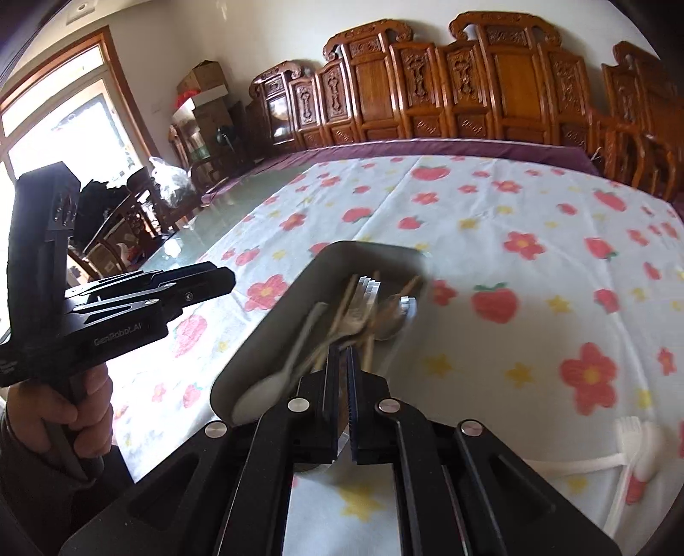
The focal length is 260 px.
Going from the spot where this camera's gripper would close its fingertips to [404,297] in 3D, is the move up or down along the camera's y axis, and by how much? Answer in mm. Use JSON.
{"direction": "up", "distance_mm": 29}

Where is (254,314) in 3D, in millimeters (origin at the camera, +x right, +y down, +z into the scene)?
(-109, 32, 321)

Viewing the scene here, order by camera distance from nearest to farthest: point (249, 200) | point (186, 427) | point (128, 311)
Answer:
point (128, 311) → point (186, 427) → point (249, 200)

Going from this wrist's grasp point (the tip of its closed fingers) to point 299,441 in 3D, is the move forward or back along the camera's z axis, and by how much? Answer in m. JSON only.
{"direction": "back", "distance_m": 0.061}

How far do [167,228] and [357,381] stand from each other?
1.592 m

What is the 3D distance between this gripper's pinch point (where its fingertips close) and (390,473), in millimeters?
104

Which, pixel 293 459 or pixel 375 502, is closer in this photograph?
pixel 293 459

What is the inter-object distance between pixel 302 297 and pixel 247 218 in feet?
1.325

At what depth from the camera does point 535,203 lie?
0.313 m

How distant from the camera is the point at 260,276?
1.241ft

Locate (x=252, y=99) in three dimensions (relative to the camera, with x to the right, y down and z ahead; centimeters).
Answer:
(-63.6, -136.9, 146.2)

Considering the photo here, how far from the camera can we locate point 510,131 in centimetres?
79.5

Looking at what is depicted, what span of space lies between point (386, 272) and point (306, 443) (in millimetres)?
223

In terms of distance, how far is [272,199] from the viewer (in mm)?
611

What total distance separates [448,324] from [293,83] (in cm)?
168.8

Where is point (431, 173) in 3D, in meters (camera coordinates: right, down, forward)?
(0.181, -0.230, 0.467)

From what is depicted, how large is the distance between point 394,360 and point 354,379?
3.16 inches

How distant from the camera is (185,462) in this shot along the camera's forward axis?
2.04 inches

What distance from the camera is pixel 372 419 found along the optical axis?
77mm

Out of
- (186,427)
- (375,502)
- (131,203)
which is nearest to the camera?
(375,502)

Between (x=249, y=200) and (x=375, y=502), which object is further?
(x=249, y=200)

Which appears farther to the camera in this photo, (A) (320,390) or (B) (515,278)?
(B) (515,278)

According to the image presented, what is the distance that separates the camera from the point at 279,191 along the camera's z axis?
64.0cm

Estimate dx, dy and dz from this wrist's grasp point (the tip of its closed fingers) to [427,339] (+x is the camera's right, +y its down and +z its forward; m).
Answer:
(0.077, 0.009, 0.096)

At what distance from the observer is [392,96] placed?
1.010m

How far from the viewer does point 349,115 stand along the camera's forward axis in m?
1.192

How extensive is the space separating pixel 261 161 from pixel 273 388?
70.42 inches
